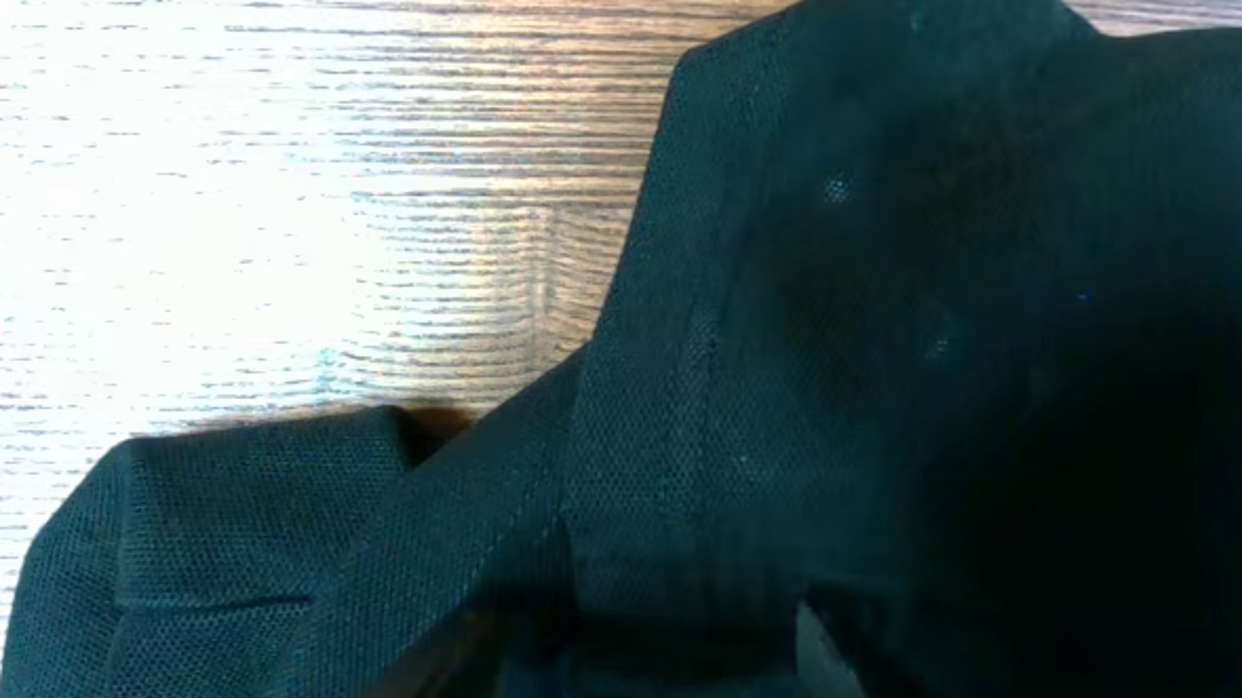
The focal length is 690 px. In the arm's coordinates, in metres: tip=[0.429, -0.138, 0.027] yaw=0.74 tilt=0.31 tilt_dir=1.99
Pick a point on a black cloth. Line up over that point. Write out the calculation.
Black cloth: pixel (941, 386)
Where the gripper would land: (647, 618)
Error right in the image ≈ 0.047 m
Error up in the image ≈ 0.031 m
Image right, in the arm's axes = (cos(yaw), sin(yaw)) = (cos(0.74), sin(0.74)) = (0.738, 0.674)
Image up, in the arm's axes = (-sin(yaw), cos(yaw)) = (-0.674, 0.738)
Move = error right * image right + error up * image up = 0.047 * (0.738, 0.674) + 0.031 * (-0.674, 0.738) = (0.014, 0.055) m
New position = tip + move = (0.429, -0.138) + (0.014, 0.055) = (0.443, -0.083) m
Distance to move = sqrt(0.014^2 + 0.055^2) = 0.057 m
Lined up to begin with (within 0.02 m)? 0.057 >= 0.02, so no
